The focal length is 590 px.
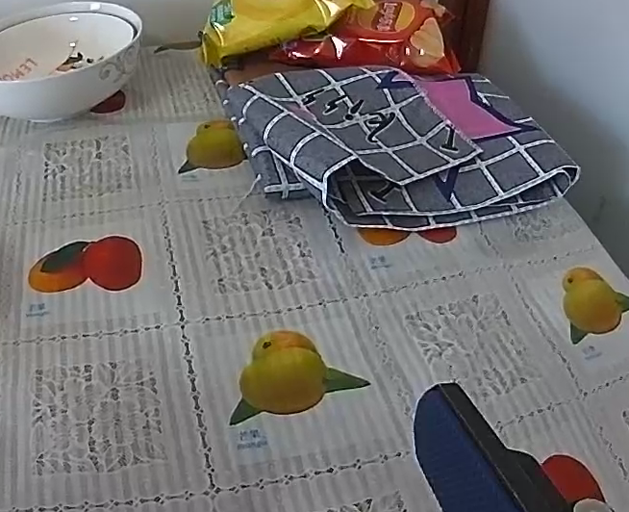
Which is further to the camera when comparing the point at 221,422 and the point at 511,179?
the point at 511,179

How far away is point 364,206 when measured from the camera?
443mm

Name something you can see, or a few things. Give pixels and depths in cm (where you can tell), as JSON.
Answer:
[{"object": "larger white bowl", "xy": [47, 70]}, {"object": "fruit-print cloth", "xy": [141, 339], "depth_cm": 36.7}, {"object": "grey checked cloth", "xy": [402, 145], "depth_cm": 49.7}]

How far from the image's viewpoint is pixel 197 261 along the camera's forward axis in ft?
1.374

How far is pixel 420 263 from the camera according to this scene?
44.0 centimetres

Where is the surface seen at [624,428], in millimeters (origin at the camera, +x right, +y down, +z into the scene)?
(214, 115, 350)

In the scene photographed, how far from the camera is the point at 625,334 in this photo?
407mm

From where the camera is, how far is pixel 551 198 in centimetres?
47.7

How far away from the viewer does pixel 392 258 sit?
0.440 metres

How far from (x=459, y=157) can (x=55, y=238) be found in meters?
0.334

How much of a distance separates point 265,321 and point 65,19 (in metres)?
0.440

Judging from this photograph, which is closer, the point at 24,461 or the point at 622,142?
the point at 24,461

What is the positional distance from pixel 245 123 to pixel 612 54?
0.405 metres

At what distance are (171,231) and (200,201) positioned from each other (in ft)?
0.135

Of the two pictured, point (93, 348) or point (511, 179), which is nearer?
point (93, 348)

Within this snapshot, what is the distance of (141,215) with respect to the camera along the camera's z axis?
447 millimetres

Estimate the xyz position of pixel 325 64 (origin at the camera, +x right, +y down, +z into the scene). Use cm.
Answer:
(1.6, -20.1, 60.9)

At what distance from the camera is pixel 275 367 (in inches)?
14.31
